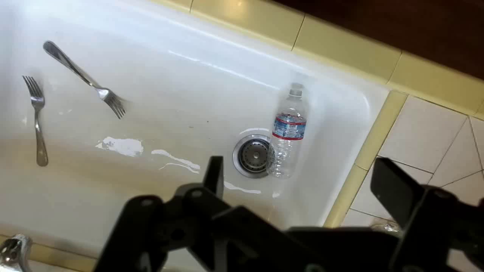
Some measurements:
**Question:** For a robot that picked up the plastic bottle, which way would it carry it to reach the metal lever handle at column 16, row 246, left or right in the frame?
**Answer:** left

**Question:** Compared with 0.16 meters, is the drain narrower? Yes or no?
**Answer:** yes

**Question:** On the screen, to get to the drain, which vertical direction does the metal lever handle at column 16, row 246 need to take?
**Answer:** up

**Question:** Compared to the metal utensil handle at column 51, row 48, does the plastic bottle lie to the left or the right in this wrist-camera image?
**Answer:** right

